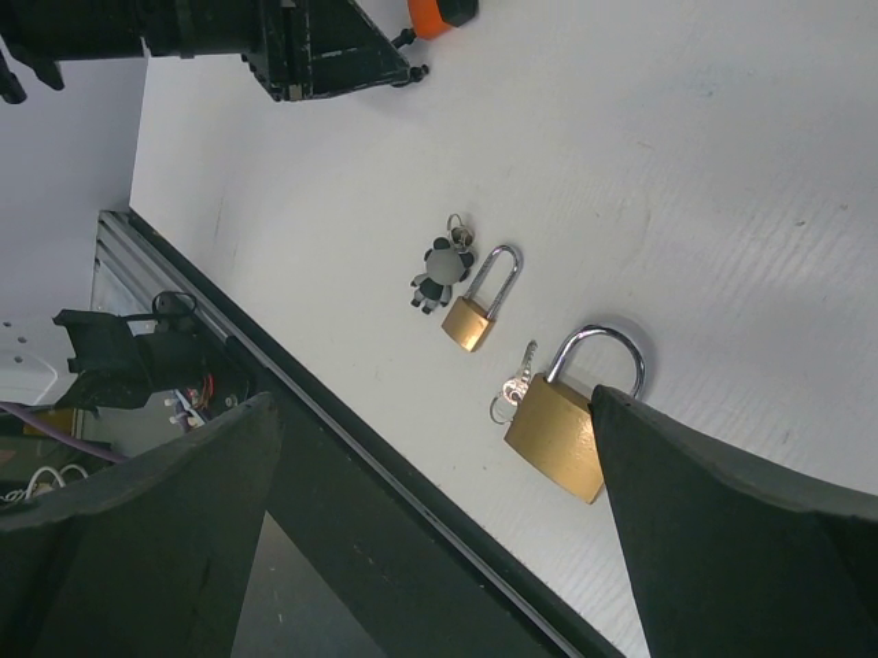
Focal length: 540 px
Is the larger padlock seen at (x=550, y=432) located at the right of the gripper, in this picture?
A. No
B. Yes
B
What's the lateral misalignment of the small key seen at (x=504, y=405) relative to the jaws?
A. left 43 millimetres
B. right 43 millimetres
B
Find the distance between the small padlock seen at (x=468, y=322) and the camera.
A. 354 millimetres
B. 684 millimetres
A
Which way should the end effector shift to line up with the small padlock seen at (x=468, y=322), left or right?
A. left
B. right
B
